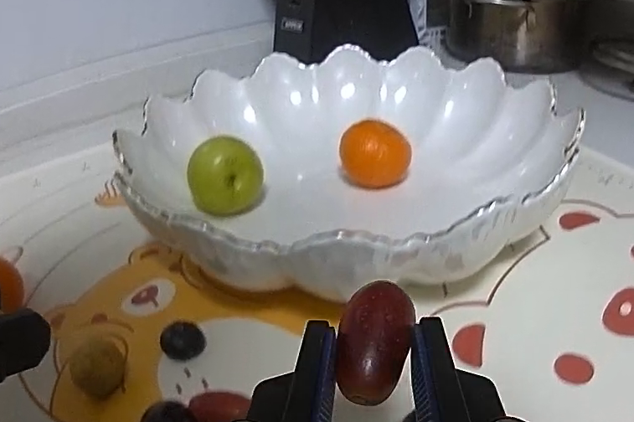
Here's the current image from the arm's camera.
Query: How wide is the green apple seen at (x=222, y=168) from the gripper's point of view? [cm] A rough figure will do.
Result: 5 cm.
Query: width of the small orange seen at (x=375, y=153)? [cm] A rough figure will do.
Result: 5 cm.
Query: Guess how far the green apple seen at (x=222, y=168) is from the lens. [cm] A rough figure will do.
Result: 30 cm.
